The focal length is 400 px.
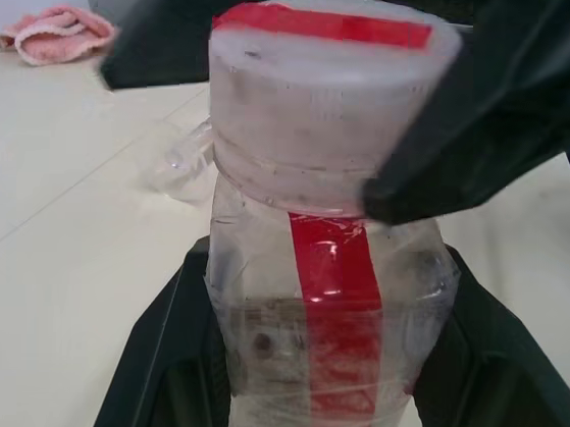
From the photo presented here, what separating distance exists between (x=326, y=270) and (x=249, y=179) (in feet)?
0.058

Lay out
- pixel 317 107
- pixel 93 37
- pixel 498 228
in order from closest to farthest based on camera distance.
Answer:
pixel 317 107, pixel 498 228, pixel 93 37

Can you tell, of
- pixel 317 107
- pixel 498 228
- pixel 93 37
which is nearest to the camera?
pixel 317 107

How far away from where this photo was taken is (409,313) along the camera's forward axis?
2.39 inches

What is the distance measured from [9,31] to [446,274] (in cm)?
77.2

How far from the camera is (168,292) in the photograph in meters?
0.068

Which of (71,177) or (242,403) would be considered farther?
(71,177)

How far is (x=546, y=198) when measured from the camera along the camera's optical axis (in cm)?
34.3

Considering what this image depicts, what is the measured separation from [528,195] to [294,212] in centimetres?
35.1

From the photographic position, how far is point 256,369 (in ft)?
0.216

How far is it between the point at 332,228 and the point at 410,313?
0.017 metres

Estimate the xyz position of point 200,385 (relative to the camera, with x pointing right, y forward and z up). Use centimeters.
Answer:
(-1.3, 6.0, -2.6)

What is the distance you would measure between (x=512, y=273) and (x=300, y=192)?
0.859 feet

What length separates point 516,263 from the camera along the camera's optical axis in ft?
0.910

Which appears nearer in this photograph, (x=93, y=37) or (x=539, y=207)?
(x=539, y=207)

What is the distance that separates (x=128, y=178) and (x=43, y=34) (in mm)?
397

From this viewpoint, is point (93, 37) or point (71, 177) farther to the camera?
point (93, 37)

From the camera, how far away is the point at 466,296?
0.067m

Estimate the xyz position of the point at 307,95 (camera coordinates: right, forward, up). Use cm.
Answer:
(0.3, 5.2, 1.5)

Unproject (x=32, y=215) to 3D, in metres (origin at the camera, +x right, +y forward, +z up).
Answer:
(-0.191, 0.298, -0.002)

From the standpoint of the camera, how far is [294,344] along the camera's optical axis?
0.201ft

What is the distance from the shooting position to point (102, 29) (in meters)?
0.640

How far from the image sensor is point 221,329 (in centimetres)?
6.5
